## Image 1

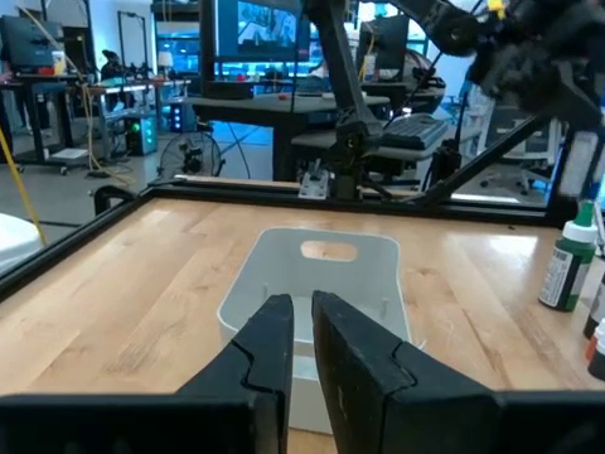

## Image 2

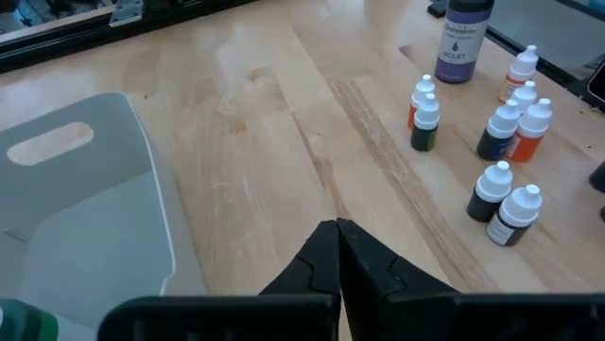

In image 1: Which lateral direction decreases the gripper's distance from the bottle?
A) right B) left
A
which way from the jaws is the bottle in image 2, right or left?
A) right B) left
A
